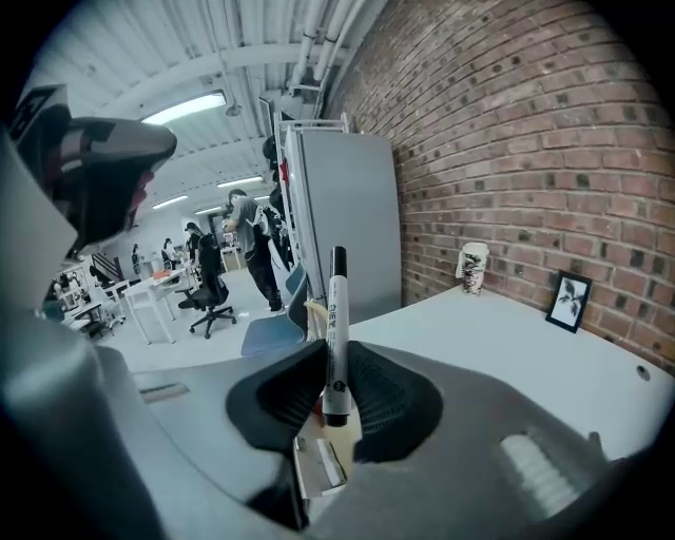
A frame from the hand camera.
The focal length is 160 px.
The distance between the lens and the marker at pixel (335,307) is 11.8 cm.
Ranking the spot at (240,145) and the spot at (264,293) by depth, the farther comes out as the spot at (240,145).
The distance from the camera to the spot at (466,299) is 45.4 cm.
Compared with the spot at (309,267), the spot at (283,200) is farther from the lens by 35.7 cm.
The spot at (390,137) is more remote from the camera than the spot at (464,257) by 30.4 cm.
